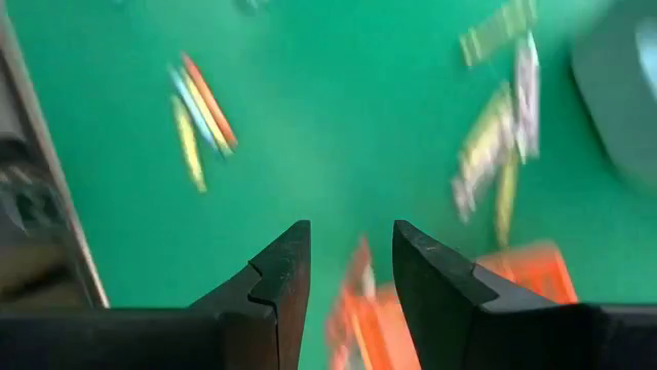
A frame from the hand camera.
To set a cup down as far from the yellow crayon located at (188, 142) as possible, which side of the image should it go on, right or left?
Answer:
right
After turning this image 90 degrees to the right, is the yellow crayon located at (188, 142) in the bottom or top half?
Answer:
top
